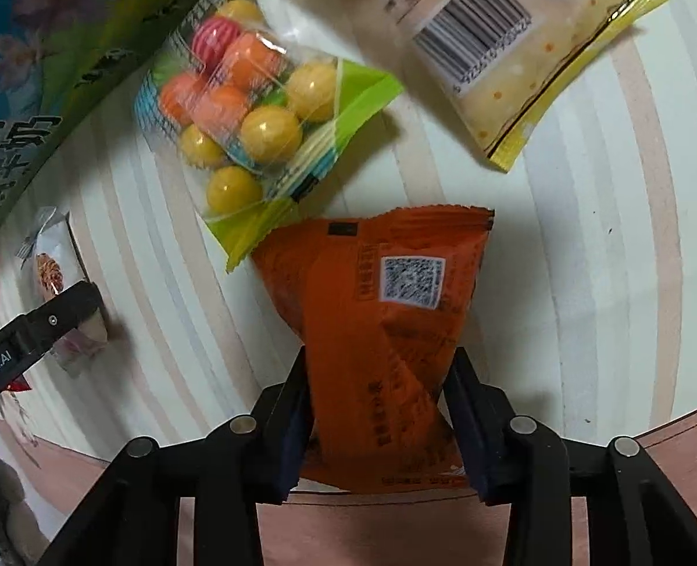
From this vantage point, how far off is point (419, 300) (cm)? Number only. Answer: 8.0
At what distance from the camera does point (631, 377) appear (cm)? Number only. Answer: 11.3
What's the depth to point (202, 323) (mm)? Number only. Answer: 144
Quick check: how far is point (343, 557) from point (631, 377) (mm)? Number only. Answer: 196
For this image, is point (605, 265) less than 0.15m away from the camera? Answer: Yes
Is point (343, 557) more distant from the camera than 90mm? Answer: Yes
